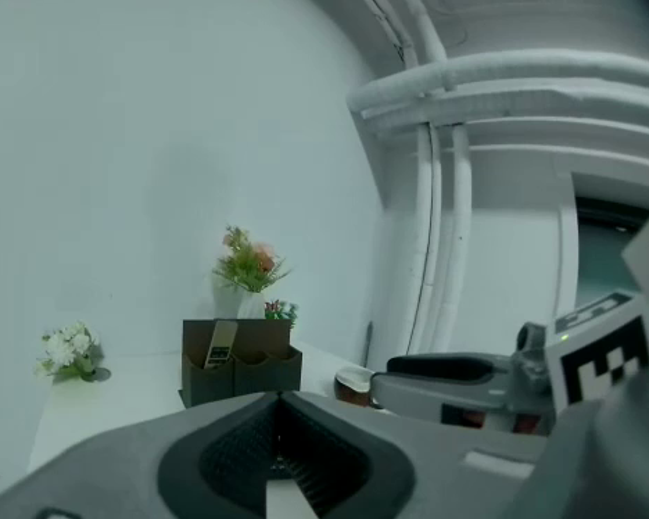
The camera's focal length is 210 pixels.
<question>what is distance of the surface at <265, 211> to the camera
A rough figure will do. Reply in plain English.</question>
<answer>By my estimate, the surface at <265, 211> is 68 centimeters from the camera.</answer>
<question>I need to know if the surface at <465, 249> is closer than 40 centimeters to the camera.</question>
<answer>No</answer>
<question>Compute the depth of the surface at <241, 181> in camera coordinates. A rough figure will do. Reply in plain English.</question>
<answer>The photo places the surface at <241, 181> at a depth of 60 centimeters.</answer>
